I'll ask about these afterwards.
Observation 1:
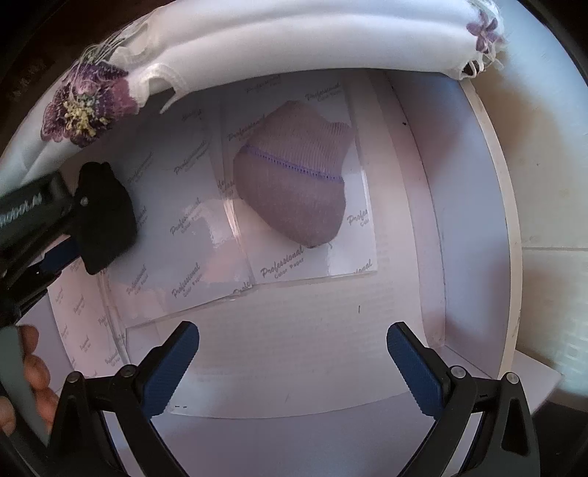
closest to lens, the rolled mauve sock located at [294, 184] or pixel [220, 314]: The rolled mauve sock located at [294, 184].
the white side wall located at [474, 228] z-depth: 5 inches.
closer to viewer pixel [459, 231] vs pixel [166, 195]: Pixel [459, 231].
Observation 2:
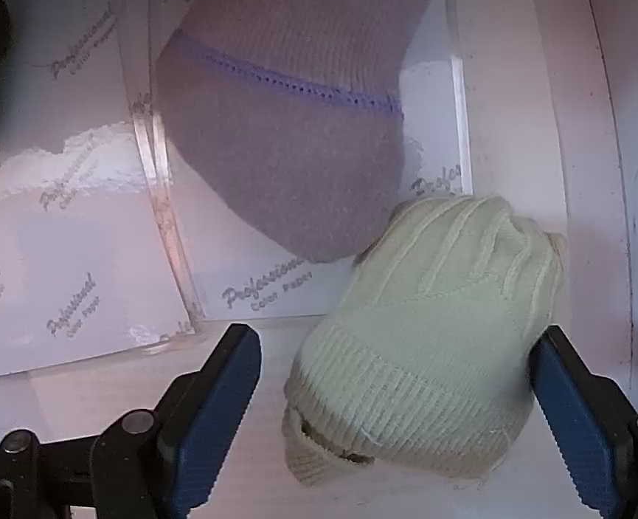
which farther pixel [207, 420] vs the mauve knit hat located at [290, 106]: The mauve knit hat located at [290, 106].
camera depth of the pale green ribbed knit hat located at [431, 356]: 4 inches.
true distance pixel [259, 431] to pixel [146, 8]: 7 inches.
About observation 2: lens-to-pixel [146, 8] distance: 6 inches.
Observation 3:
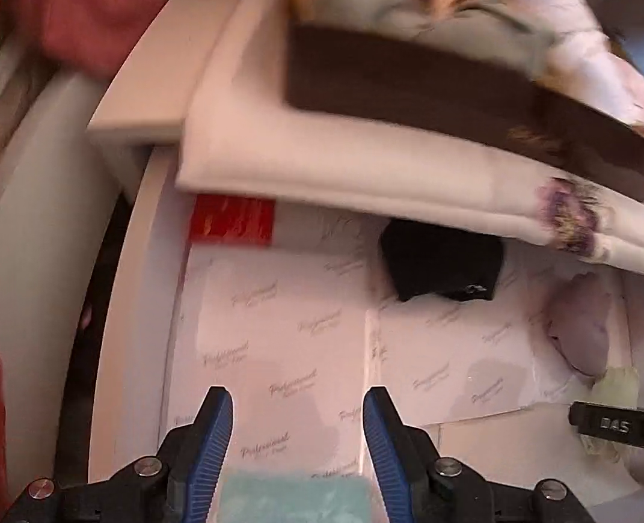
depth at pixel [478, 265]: 11 inches.
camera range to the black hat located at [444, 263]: 11 inches.
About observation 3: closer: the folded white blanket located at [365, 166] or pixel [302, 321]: The folded white blanket located at [365, 166].
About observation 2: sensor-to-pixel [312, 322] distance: 6 inches.
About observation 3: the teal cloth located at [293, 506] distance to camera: 8 inches.
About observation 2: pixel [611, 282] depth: 6 inches.
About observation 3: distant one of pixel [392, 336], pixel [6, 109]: Pixel [392, 336].
